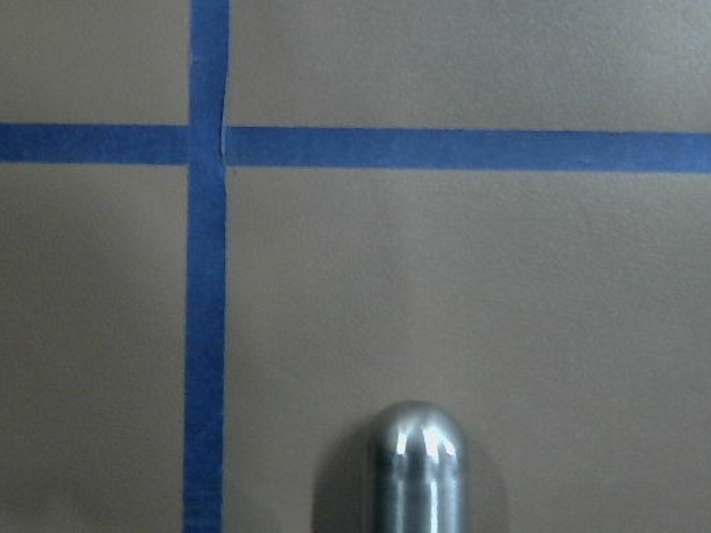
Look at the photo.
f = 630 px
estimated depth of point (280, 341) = 6.1 in
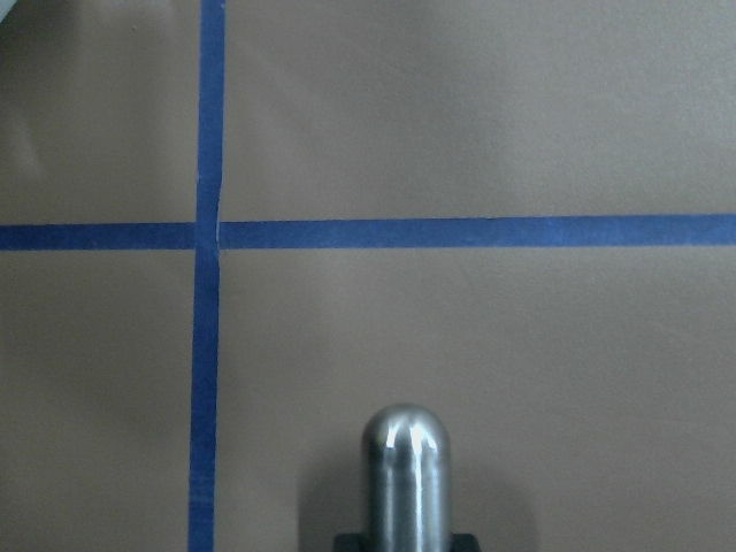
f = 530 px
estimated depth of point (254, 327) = 7.3 in
